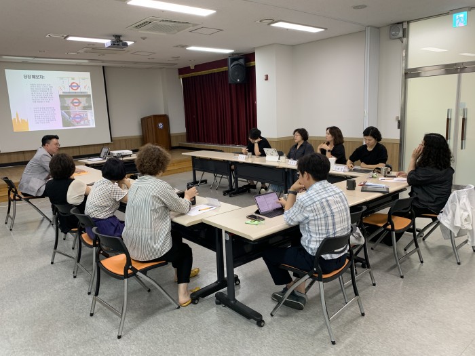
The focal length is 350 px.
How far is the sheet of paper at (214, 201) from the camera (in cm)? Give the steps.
Endpoints: (207, 200), (220, 203)
Real size ≈ 12.0 cm
Size in the image = √((220 - 207)² + (203 - 200)²) = 13 px
Distance = focal length × real size / size in the image = 350 × 12.0 / 13 = 323.1 cm
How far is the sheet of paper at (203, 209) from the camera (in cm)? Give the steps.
Endpoints: (188, 215), (216, 206)
Real size ≈ 24.9 cm
Size in the image = √((216 - 188)² + (215 - 206)²) = 29 px
Distance = focal length × real size / size in the image = 350 × 24.9 / 29 = 300.5 cm
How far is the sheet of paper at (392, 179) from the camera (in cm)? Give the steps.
Endpoints: (378, 179), (406, 179)
Real size ≈ 31.5 cm
Size in the image = 406 - 378 = 28 px
Distance = focal length × real size / size in the image = 350 × 31.5 / 28 = 393.8 cm
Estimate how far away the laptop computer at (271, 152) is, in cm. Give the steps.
Endpoints: (264, 152), (277, 152)
Real size ≈ 21.4 cm
Size in the image = 277 - 264 = 13 px
Distance = focal length × real size / size in the image = 350 × 21.4 / 13 = 576.2 cm
